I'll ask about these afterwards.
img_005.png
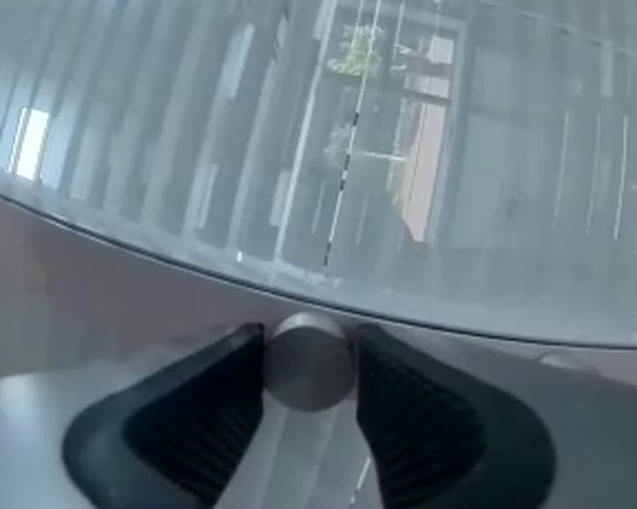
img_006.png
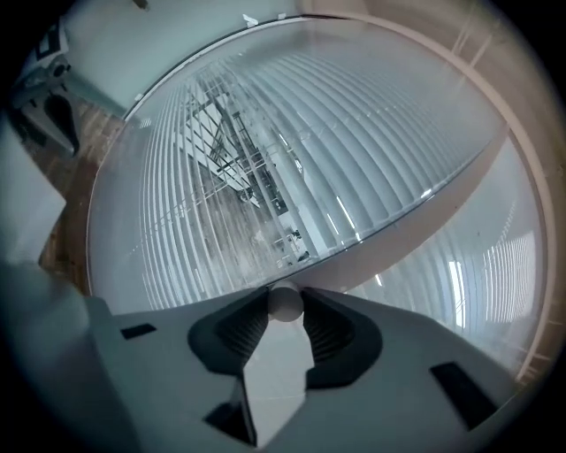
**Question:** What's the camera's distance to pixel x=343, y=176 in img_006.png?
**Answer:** 5.9 in

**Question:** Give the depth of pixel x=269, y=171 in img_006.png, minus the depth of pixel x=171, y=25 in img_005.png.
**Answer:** 1.8 in

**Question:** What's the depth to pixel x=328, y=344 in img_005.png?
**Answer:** 4.5 in

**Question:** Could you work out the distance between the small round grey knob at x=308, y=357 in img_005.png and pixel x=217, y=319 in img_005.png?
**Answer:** 1.6 in

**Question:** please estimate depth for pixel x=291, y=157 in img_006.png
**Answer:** 6.7 in

